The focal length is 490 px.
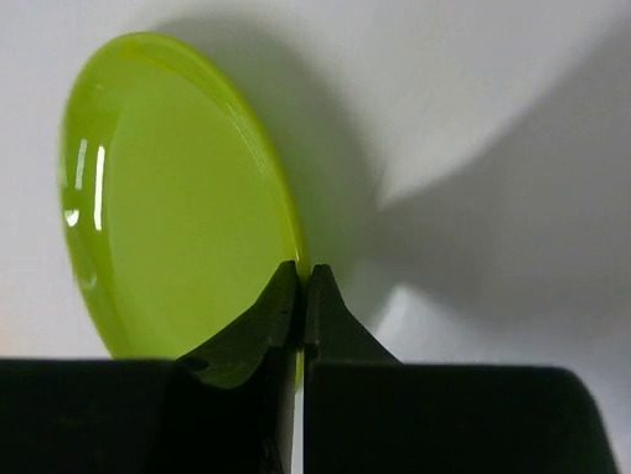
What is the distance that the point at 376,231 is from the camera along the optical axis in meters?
0.15

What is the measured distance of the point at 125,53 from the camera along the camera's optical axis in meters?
0.18

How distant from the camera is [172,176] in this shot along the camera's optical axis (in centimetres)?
19.0

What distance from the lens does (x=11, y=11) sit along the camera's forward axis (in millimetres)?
235

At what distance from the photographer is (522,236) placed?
126 millimetres

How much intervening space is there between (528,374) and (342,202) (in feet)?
0.40

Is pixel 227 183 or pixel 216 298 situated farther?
pixel 216 298

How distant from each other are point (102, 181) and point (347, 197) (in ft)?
0.43

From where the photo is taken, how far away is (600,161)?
4.36 inches

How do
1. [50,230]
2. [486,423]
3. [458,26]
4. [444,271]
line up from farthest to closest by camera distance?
1. [50,230]
2. [444,271]
3. [458,26]
4. [486,423]

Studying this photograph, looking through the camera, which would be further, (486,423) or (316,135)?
(316,135)

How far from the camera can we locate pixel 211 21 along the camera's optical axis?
0.17m

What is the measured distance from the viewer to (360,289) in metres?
0.16

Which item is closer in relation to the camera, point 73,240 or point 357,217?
point 357,217

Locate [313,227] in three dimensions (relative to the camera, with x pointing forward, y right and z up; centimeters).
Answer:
(16.4, -0.1, 0.3)

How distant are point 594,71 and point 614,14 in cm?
1.2

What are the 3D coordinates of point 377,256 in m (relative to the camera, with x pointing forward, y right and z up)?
(0.153, 0.019, -0.006)

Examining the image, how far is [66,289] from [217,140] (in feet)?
0.53

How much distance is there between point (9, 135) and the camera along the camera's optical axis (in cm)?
26.7

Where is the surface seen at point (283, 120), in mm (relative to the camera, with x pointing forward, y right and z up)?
(159, -11, 38)

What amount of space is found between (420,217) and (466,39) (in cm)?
5.0

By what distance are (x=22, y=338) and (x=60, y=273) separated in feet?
0.29

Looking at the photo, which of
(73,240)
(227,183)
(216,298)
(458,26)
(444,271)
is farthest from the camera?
(73,240)
